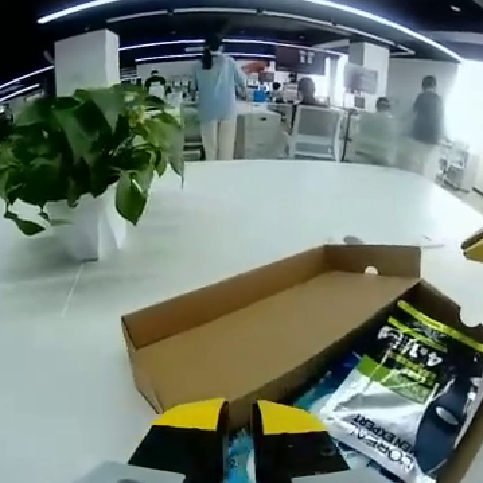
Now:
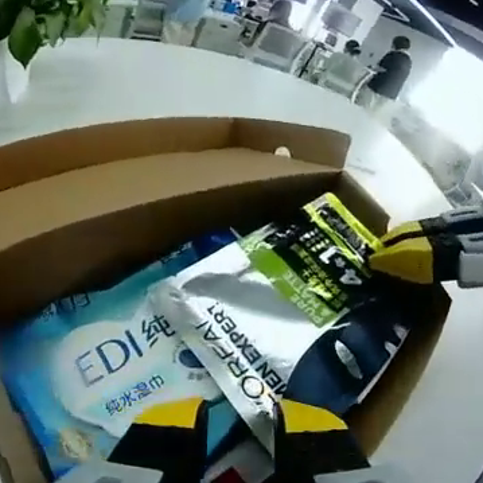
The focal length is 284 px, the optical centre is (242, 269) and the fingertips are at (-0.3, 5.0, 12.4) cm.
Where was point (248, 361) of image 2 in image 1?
[388, 442]
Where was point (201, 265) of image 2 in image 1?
[340, 390]
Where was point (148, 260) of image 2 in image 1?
[305, 388]
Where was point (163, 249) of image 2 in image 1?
[313, 377]
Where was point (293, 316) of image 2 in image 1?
[406, 403]
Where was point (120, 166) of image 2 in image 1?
[252, 311]
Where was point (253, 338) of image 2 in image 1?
[387, 426]
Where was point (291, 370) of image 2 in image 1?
[415, 437]
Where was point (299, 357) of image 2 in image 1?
[417, 427]
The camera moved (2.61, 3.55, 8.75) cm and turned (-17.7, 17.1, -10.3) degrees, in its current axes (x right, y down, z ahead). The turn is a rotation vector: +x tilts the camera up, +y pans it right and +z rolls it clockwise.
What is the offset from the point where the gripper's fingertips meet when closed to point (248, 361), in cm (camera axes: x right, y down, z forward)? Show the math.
Same point in image 1: (388, 442)
Lens distortion: too large to triangulate
Depth ≈ 13.6 cm
Right of the camera ≈ 0.3 cm
Down from the camera ≈ 4.6 cm
Offset = (right, down, depth) − fingertips = (0.3, 4.6, 13.6) − (-0.3, 5.0, 12.4) = (0.6, -0.4, 1.2) cm
Would closing now pinch that exact spot? maybe
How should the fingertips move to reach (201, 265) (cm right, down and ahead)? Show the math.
Same point in image 1: (340, 390)
Lens distortion: too large to triangulate
Depth ≈ 16.3 cm
Right of the camera = (x − centre x) × depth ÷ focal length = (201 − 242) × 16.3 ÷ 284 = -2.4 cm
Down from the camera = (y − centre y) × depth ÷ focal length = (265 − 269) × 16.3 ÷ 284 = -0.2 cm
Offset = (right, down, depth) − fingertips = (-2.4, -0.2, 16.3) − (-0.3, 5.0, 12.4) = (-2.1, -5.2, 3.9) cm
Would closing now pinch that exact spot? no
